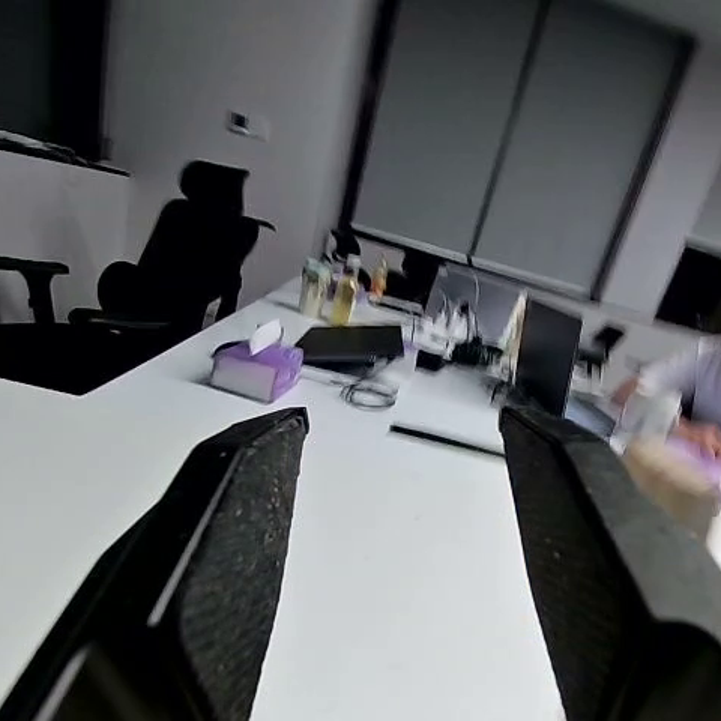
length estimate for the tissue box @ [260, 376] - 12 cm.
